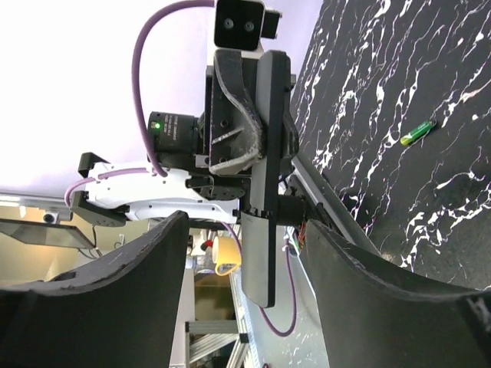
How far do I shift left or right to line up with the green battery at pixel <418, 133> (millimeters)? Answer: Best guess: 202 mm right.
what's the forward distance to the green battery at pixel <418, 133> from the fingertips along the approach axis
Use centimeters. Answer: About 19.2 cm along the axis.
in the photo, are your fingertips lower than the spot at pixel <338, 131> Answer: Yes.
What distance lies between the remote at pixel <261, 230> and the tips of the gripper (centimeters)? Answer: Around 3.4 cm, I'd say.
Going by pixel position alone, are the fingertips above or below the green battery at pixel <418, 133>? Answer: In the image, the fingertips are below the green battery at pixel <418, 133>.
